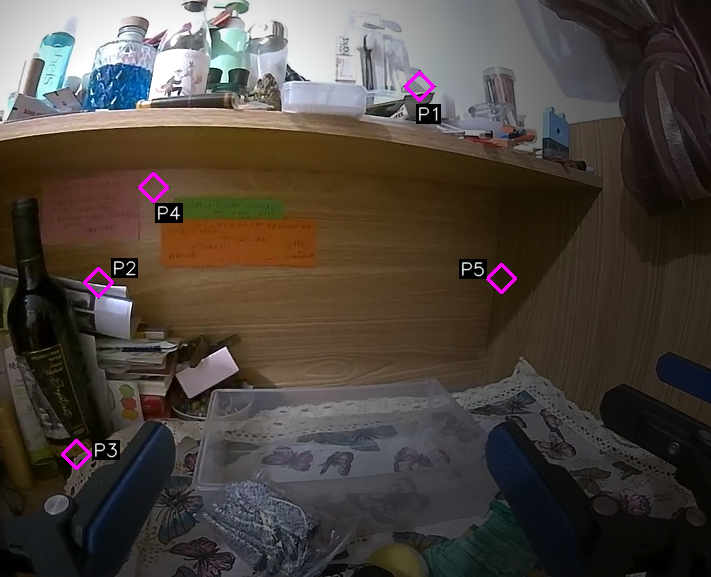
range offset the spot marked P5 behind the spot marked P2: 200 mm.
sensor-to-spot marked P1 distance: 547 mm.
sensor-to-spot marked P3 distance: 258 mm.
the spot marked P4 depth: 419 mm.
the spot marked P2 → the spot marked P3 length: 236 mm.
